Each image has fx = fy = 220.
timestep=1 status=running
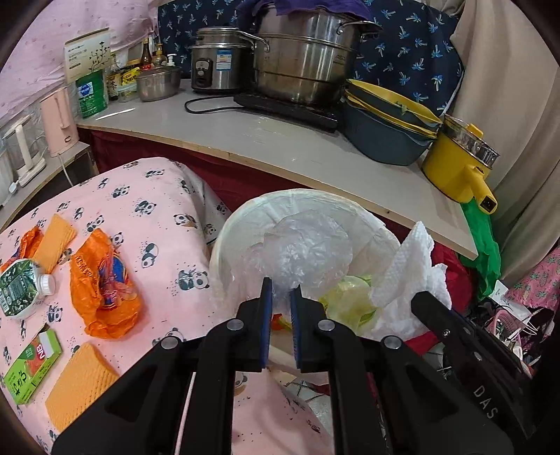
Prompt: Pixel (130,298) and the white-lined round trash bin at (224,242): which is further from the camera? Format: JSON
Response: {"result": "white-lined round trash bin at (224,242)"}

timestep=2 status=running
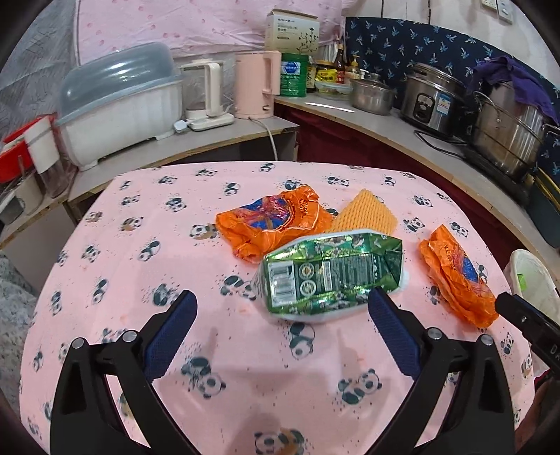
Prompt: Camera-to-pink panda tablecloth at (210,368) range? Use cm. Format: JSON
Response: {"result_cm": 13.4}

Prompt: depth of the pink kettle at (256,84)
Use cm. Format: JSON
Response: {"result_cm": 58.1}

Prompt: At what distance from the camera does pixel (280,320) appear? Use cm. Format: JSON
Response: {"result_cm": 17.0}

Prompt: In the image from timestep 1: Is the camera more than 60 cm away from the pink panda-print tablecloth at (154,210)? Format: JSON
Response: {"result": false}

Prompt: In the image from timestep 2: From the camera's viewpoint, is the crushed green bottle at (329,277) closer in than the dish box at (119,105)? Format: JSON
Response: {"result": true}

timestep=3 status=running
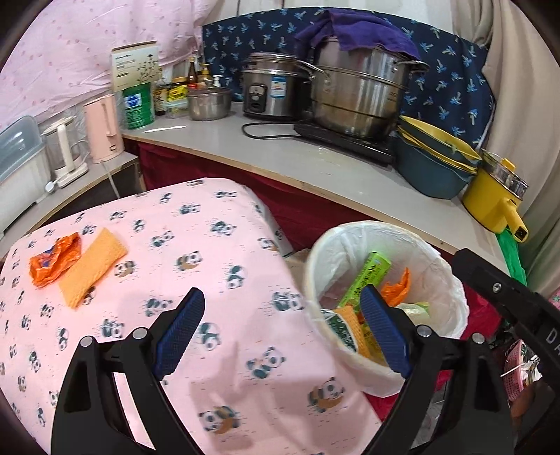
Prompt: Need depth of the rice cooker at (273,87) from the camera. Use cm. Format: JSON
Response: {"result_cm": 60.8}

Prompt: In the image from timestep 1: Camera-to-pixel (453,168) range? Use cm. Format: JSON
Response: {"result_cm": 34.0}

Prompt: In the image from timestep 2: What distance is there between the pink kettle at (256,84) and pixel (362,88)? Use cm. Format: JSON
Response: {"result_cm": 37.4}

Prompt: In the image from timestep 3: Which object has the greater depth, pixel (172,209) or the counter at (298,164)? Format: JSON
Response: {"result": "counter at (298,164)"}

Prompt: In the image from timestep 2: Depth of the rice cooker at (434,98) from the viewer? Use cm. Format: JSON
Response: {"result_cm": 49.7}

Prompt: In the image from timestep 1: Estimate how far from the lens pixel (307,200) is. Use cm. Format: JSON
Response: {"result_cm": 32.6}

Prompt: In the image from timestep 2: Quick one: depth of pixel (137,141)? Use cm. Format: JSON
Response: {"result_cm": 47.5}

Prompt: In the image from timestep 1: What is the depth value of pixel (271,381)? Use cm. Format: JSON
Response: {"result_cm": 15.9}

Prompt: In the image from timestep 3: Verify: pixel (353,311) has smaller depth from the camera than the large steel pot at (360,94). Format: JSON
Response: {"result": true}

